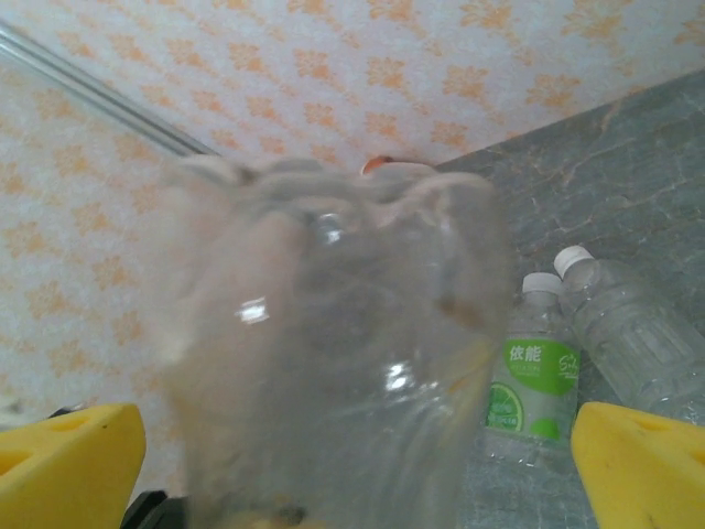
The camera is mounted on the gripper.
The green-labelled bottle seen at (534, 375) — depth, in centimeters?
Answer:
around 32.6 centimeters
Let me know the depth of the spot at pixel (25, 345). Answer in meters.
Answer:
around 0.622 meters
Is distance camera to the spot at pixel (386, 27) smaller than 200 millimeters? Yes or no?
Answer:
no
